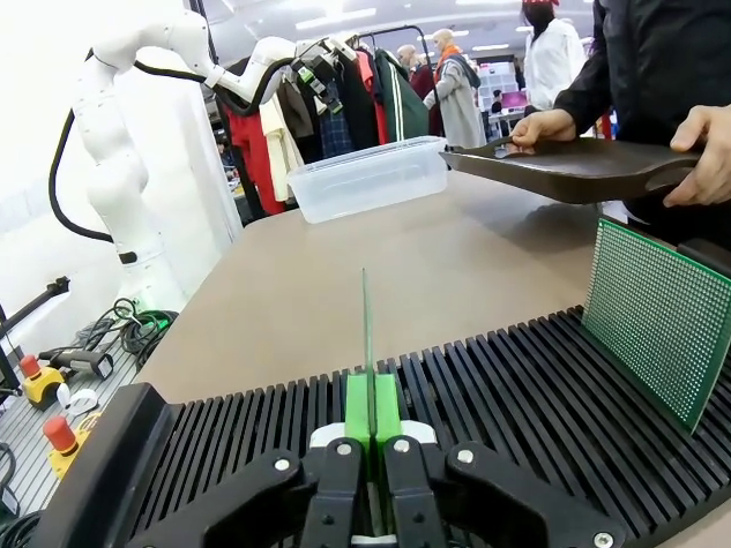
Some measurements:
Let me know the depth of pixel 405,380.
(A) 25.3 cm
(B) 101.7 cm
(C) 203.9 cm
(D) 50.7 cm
(A) 25.3 cm

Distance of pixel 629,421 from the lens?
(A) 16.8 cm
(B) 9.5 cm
(A) 16.8 cm

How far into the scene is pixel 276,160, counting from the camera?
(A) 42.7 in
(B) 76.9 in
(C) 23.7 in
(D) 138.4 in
(B) 76.9 in

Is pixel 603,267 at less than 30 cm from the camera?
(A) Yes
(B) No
(A) Yes

